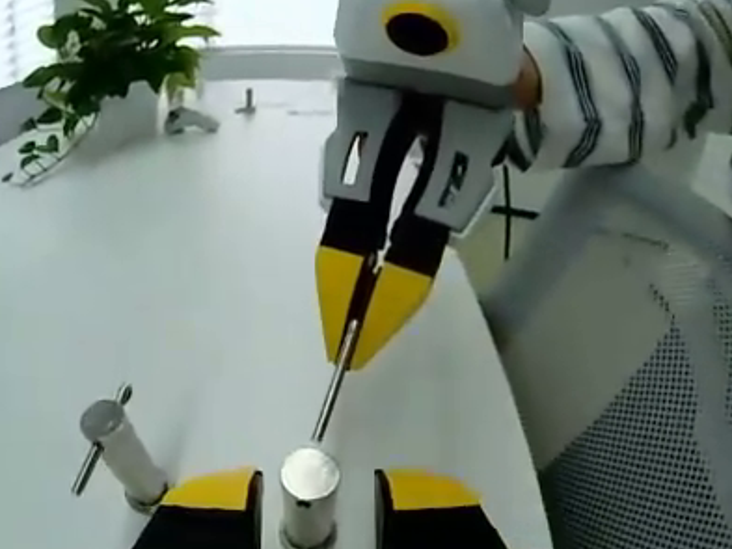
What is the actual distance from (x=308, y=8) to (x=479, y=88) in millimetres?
2381

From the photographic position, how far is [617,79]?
19.0cm

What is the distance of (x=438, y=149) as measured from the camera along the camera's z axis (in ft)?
0.530

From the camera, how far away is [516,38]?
0.124 meters

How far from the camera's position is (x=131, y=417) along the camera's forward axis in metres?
0.186

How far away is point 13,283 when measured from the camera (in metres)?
0.266

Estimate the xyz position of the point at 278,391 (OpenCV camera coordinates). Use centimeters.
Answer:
(-5.0, 6.9, 22.1)

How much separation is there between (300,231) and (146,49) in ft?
1.924

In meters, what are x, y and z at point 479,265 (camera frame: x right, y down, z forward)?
(0.579, -0.052, 1.958)

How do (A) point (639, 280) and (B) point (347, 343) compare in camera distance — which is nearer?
(B) point (347, 343)

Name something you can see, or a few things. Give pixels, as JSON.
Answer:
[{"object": "thin cotter pin", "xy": [334, 384]}]

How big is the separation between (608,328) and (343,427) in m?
0.203

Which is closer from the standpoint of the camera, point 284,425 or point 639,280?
point 284,425

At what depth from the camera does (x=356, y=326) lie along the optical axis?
15.9 centimetres

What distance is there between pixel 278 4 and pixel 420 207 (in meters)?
2.428

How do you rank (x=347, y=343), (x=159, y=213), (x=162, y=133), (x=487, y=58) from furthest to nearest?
(x=162, y=133)
(x=159, y=213)
(x=347, y=343)
(x=487, y=58)

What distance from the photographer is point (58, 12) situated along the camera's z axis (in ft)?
5.500

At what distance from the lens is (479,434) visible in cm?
21.1
